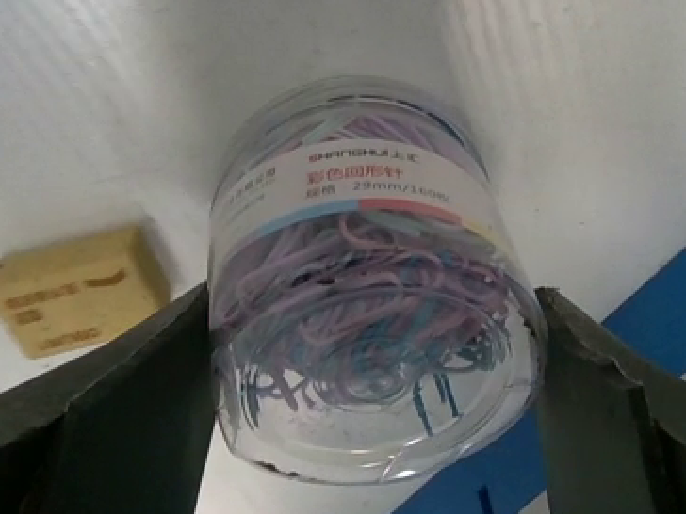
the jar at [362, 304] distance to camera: 4.5 inches
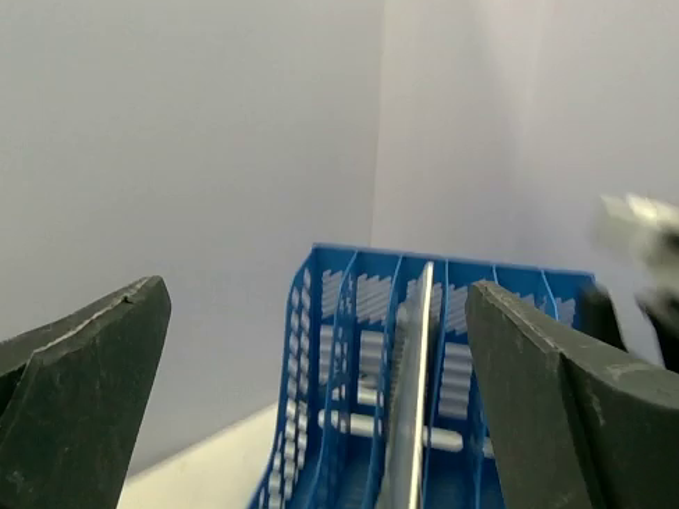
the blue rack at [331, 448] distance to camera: 25.1 inches
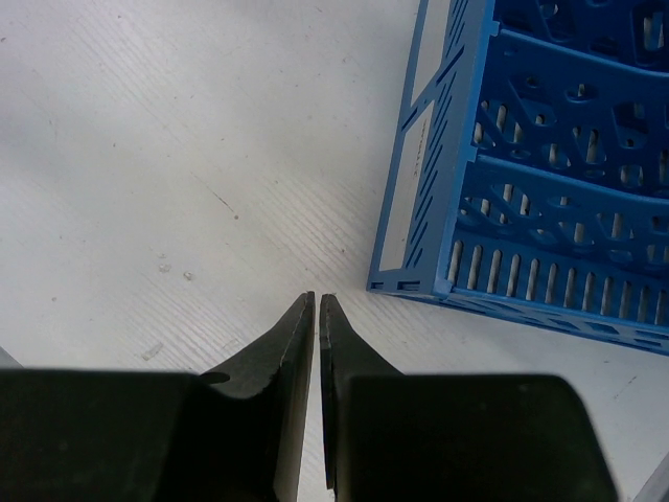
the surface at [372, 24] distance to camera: 11.2 inches
